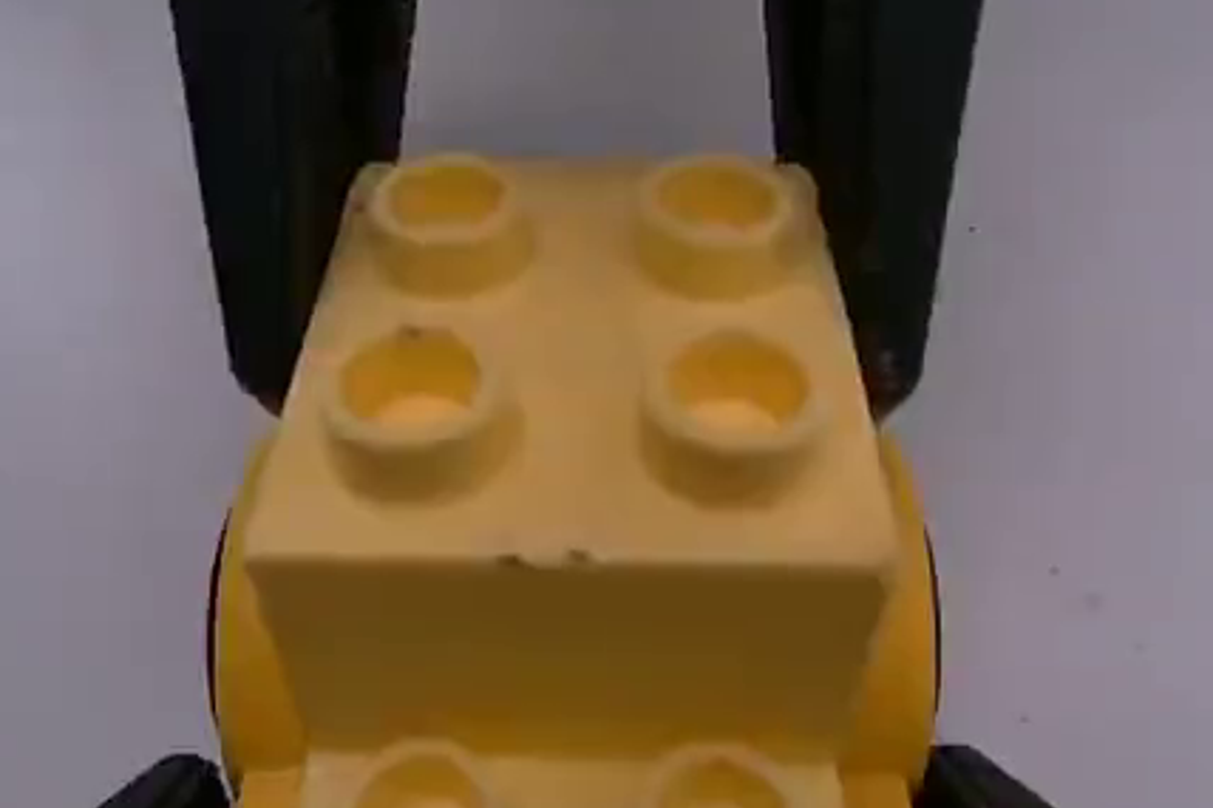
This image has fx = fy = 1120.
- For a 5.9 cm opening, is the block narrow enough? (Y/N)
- Y.
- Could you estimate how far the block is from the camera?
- 7 cm.
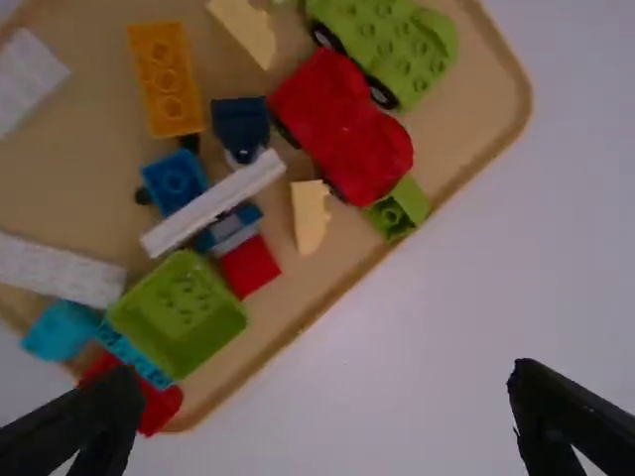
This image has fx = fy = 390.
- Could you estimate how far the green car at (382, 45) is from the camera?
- 24 cm.
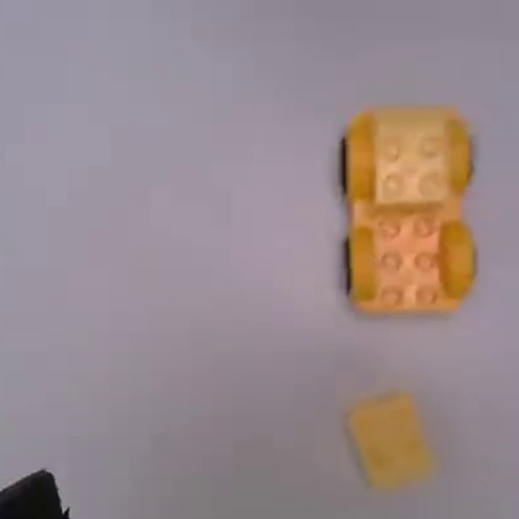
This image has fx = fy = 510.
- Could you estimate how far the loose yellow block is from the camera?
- 24 cm.
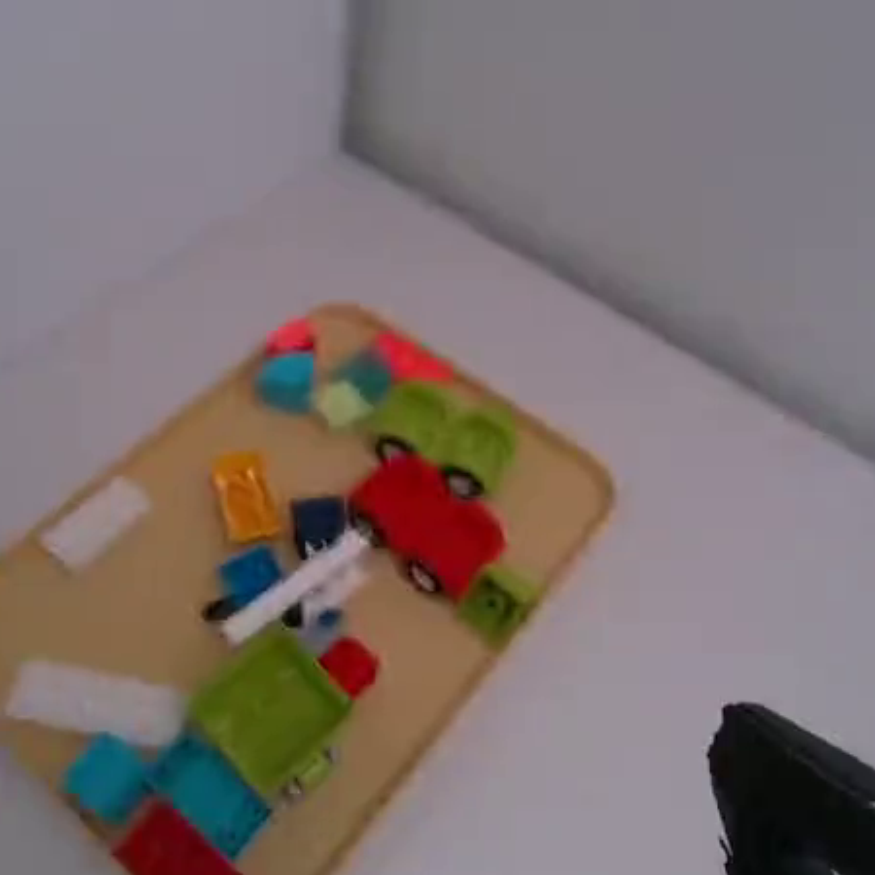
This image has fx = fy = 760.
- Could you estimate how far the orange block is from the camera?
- 47 cm.
